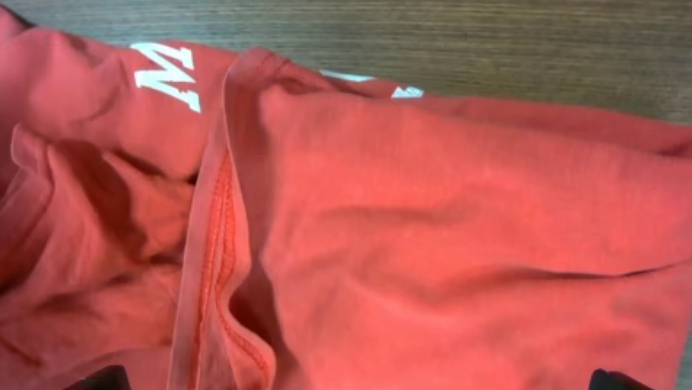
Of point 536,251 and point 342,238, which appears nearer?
point 536,251

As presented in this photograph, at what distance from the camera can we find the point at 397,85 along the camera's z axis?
215 mm

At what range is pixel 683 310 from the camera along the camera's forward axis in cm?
17.9

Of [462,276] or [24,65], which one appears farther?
[24,65]

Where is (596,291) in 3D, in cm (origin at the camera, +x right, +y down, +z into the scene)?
(9.7, 3.7, 17.7)

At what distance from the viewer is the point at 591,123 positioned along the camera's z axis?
187 millimetres

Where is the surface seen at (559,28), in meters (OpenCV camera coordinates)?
(0.092, -0.071, 0.201)

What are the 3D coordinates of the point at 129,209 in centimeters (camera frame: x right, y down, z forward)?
(-10.5, 0.7, 23.4)

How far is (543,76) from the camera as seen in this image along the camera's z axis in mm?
202

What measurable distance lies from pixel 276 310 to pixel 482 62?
14.5 cm

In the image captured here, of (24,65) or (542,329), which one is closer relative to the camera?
(542,329)

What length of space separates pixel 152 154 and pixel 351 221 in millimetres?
106

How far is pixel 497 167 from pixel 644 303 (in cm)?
7.8

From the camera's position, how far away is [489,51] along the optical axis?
8.21 inches

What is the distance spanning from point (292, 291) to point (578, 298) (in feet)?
0.398

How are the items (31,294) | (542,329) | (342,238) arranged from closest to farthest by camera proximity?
(542,329) → (342,238) → (31,294)

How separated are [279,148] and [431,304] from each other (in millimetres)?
94

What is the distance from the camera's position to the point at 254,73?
8.29 inches

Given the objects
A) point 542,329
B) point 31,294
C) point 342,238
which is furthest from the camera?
point 31,294

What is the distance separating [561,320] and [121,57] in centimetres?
23.5

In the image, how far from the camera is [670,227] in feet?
0.565

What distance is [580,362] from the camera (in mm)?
181

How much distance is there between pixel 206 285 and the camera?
0.220m
